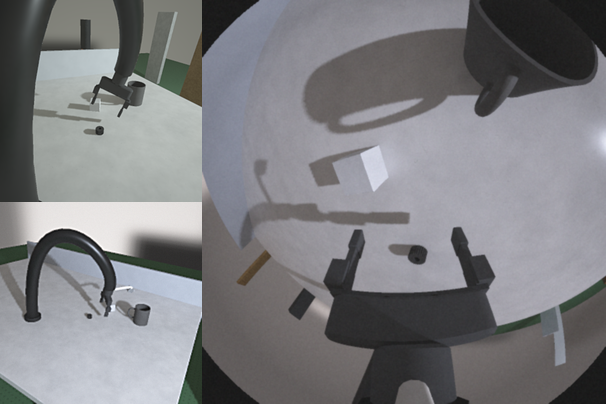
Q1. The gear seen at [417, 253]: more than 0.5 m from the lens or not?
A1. no

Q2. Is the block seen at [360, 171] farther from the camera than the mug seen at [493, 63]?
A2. yes

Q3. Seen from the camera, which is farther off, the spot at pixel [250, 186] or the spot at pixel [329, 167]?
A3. spot at pixel [250, 186]

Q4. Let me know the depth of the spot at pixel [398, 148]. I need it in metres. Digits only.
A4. 0.173

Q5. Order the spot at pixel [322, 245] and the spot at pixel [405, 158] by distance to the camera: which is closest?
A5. spot at pixel [405, 158]

